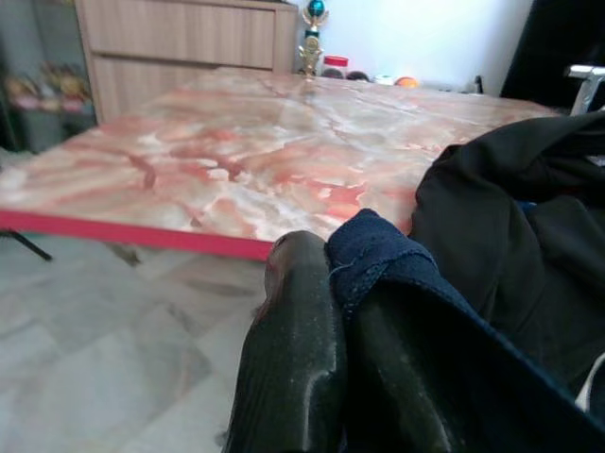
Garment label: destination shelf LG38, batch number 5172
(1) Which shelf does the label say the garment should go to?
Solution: LG38
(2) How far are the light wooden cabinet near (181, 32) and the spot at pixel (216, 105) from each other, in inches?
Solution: 21.7
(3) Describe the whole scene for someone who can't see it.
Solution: A black gripper holds navy fabric in front of a table with a red and cream marbled top and a red edge. Black cloth is bunched up on the right, and a trophy-like object and some small items sit at the far side of the table. A light wooden cabinet stands in the background, and the floor is pale grey and marbled.
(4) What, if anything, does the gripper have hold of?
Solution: It is holding a piece of dark navy blue fabric between its black fingers.
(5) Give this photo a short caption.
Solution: Gripper holding dark blue fabric near a table
